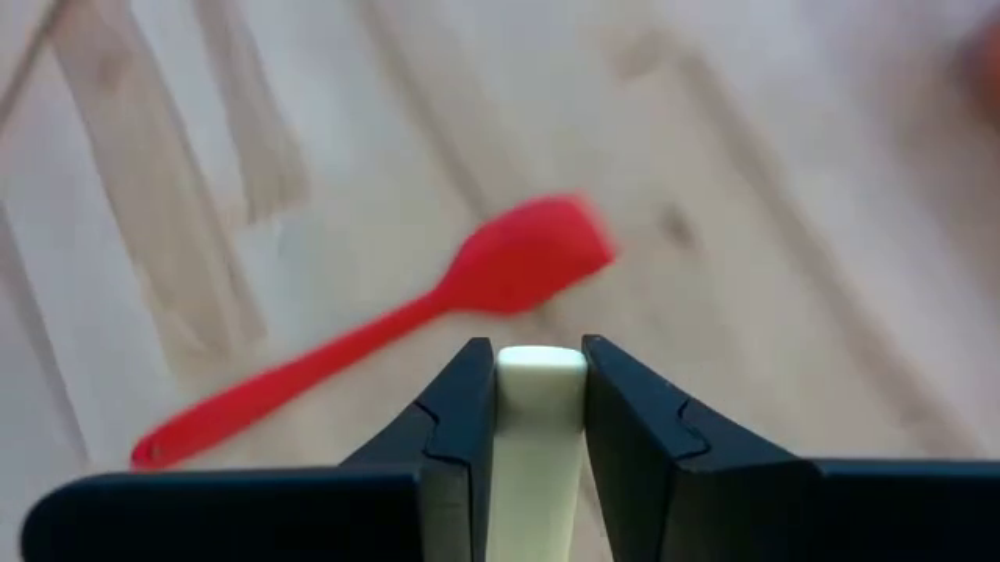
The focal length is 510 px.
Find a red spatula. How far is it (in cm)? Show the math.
Position in the image: (539, 247)
Endpoints: (174, 463), (594, 216)
Size in pixels = √((594 - 174)² + (463 - 216)²) = 487 px
Physical size ≈ 19.9 cm
Depth = focal length × physical size / size in pixels = 510 × 19.9 / 487 = 20.8 cm
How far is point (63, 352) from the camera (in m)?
0.216
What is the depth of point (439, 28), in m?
0.232
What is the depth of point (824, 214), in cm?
20.9
